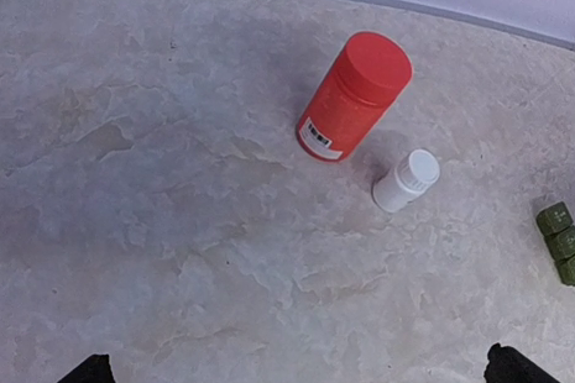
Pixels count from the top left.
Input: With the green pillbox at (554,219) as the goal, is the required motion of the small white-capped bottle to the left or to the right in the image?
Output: Right
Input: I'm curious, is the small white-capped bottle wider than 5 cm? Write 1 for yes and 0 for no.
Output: 0
